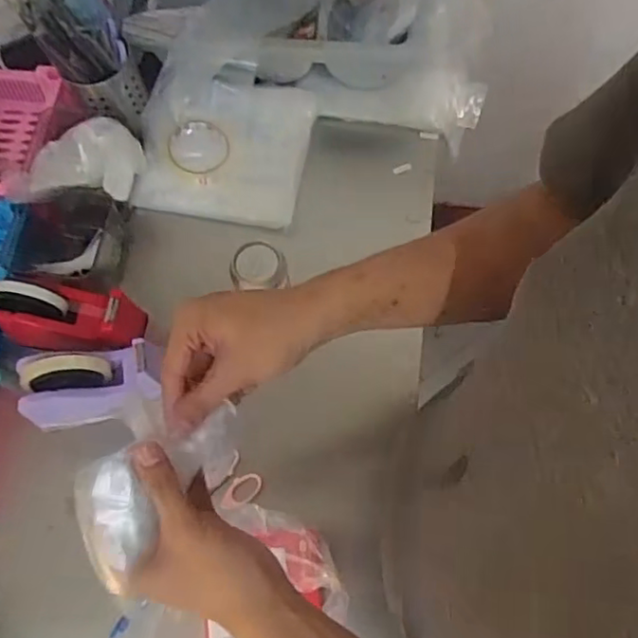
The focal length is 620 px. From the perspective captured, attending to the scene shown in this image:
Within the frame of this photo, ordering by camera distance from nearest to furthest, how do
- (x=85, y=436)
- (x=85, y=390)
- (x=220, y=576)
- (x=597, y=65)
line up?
(x=220, y=576), (x=85, y=390), (x=85, y=436), (x=597, y=65)

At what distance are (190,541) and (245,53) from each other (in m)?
0.637

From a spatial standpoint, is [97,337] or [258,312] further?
[97,337]

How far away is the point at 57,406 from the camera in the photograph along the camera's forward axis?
65.0 cm

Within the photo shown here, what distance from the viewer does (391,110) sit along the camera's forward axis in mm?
853

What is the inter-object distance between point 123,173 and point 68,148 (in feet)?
0.247

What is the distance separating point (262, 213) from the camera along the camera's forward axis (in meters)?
0.795

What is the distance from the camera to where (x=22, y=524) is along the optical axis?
2.351ft

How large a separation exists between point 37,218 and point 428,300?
584 millimetres

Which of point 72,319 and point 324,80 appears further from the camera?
point 324,80

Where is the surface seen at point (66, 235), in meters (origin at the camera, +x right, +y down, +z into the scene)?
(-0.330, -0.109, 0.808)

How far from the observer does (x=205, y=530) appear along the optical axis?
0.367 metres

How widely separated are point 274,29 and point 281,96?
0.084 m

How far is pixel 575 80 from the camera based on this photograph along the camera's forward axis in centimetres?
108.2

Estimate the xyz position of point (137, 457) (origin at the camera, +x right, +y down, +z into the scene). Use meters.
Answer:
(-0.110, 0.084, 0.372)

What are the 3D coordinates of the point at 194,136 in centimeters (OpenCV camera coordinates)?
(-16.4, -24.1, 81.8)

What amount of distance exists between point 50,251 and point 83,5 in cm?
32.8

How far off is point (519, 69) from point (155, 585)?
1.015 metres

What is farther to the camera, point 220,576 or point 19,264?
point 19,264

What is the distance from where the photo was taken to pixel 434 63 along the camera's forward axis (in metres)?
0.805

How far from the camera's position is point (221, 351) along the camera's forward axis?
0.387 meters

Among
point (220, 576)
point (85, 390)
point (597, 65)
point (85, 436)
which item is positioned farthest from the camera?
point (597, 65)

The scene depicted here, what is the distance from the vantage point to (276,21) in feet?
2.719
